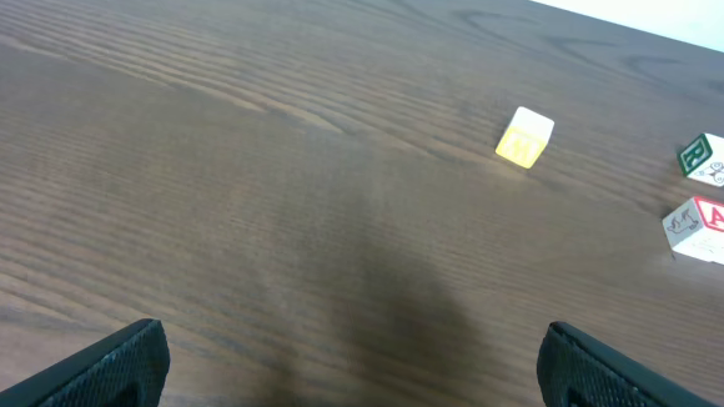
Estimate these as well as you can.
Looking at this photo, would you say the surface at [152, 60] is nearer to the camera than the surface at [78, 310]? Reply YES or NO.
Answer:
NO
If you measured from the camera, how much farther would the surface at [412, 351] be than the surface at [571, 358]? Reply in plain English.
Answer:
Compared with the surface at [571, 358], the surface at [412, 351] is farther from the lens by 13.4 cm.
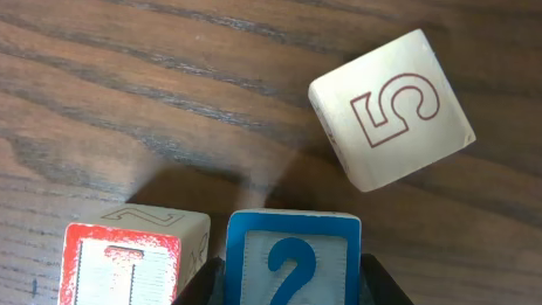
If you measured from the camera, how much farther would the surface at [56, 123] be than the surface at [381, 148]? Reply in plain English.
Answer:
Compared with the surface at [381, 148], the surface at [56, 123] is farther from the lens by 3.8 cm.
